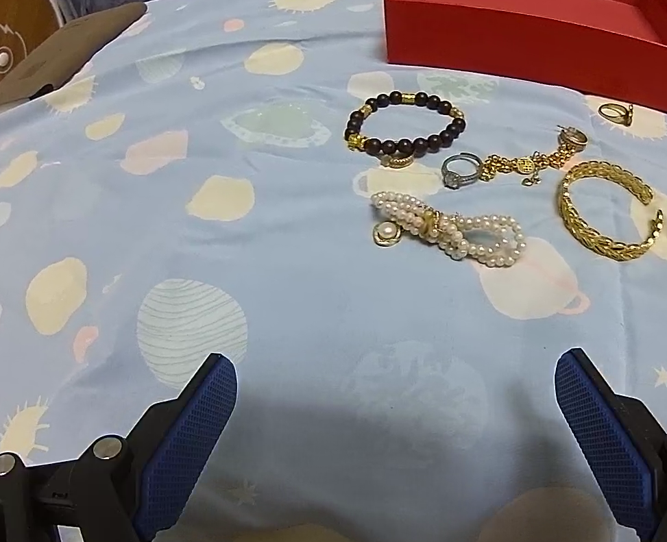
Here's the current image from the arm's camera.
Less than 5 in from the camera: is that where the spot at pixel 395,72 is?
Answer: No.
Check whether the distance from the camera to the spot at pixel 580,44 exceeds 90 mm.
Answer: Yes.
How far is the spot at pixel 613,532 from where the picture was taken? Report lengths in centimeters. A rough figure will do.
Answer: Roughly 10 cm.
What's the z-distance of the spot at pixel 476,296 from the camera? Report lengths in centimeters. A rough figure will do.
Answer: Roughly 16 cm.
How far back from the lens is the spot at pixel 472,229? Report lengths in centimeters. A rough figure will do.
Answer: Roughly 17 cm.
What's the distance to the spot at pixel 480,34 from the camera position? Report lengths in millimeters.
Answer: Roughly 224 mm.
